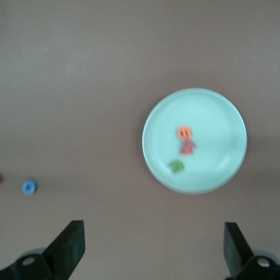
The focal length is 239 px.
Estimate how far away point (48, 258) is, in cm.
11.2
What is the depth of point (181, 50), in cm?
43.9
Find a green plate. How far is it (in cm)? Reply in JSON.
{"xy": [220, 115], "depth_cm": 45.6}
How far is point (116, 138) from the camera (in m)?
0.47
